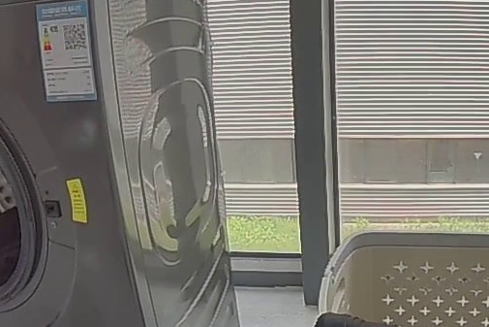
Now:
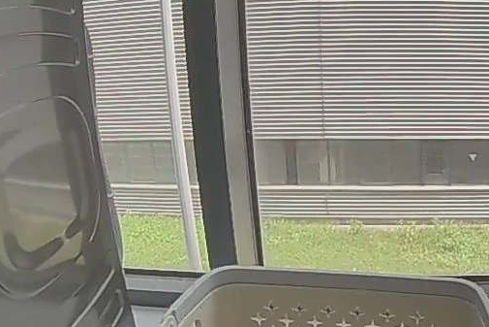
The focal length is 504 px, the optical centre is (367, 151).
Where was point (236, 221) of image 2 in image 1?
[328, 207]
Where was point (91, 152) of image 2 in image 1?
[211, 133]
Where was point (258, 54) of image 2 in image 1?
[348, 47]
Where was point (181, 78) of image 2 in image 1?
[272, 68]
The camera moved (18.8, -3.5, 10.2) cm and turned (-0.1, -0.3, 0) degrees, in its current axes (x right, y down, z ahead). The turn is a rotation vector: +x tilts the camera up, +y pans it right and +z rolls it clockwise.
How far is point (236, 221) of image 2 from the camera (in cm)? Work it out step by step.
In image 1: (328, 207)
Lens distortion: small
Without the rotation = (328, 207) rotated by (0.1, 0.3, 0) degrees = (331, 206)
Parallax in x = 331 − 236 = 95 px
Pixels from centre = 331 − 367 = -36 px
Depth = (focal length × move right − pixels from centre × move ahead) / parallax = (504 × 18.8 − (-36) × 10.2) / 95 = (9475.2 − (-367.2)) / 95 = 9842.4 / 95 = 103.6 cm
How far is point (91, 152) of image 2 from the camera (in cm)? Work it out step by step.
In image 1: (211, 133)
Lens distortion: too large to triangulate
Depth ≈ 78.9 cm
